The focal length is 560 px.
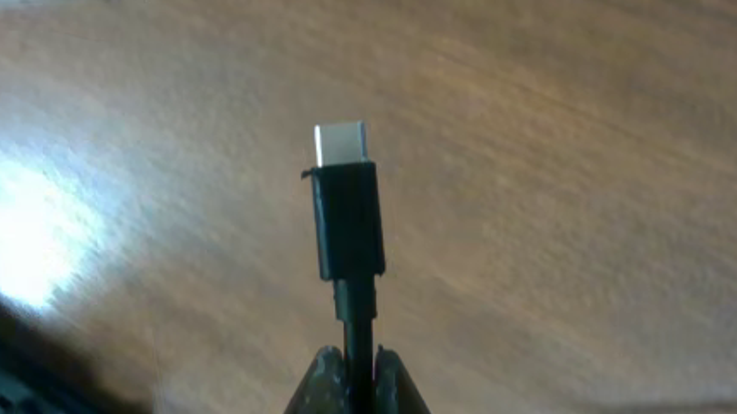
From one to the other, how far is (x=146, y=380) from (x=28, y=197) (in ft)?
0.445

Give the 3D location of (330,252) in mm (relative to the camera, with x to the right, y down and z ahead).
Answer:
(-6, 7, 91)

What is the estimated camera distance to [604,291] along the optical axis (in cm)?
26.7

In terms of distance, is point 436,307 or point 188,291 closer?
point 436,307

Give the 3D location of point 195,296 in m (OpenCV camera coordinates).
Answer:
(-0.096, 0.049, 0.310)

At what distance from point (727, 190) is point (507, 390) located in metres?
0.140

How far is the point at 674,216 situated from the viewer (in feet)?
0.861

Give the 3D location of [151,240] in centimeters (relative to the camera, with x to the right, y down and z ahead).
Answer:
(-12.4, 1.9, 31.9)

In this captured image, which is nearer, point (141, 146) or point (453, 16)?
point (453, 16)

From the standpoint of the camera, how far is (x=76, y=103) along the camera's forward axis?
0.336 metres

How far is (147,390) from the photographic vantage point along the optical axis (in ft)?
1.027

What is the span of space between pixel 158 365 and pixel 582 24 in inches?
11.44

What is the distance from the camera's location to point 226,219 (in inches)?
12.20

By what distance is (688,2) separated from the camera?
0.872ft

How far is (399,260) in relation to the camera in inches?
11.35

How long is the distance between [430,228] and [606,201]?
8.6 cm

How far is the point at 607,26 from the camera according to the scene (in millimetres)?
273

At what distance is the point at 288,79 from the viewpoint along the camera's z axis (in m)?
0.308

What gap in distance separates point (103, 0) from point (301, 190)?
18.0 cm

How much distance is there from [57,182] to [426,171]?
0.737 ft

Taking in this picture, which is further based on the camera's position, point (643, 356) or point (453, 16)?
point (453, 16)
